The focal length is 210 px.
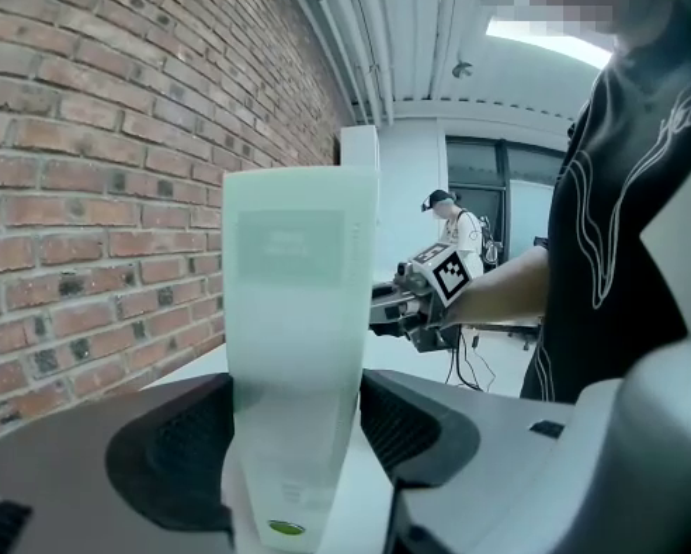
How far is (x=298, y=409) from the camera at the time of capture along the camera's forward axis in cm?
8.0

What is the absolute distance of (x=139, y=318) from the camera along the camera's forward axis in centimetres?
29.4

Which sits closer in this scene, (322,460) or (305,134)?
(322,460)

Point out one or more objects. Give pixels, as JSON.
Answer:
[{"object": "long bright light", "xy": [549, 44]}]

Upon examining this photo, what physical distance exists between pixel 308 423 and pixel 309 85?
58.28 inches

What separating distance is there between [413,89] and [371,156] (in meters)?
1.71

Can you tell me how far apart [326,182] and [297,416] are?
9.4 cm

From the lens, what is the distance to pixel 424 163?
2499mm

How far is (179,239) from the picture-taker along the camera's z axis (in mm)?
376

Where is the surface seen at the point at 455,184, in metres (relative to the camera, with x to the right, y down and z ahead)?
(1.589, -1.261, 2.781)

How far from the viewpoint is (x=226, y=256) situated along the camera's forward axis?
0.229ft

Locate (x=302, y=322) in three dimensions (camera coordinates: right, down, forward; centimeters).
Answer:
(-1.5, 1.6, 7.3)

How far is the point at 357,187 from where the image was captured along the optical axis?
0.07 meters

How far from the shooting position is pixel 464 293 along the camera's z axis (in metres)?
0.32

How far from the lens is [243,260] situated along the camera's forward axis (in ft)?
0.23

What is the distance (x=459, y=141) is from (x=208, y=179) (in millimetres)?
3465

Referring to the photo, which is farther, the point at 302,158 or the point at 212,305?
the point at 302,158

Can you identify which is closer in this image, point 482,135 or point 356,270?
point 356,270
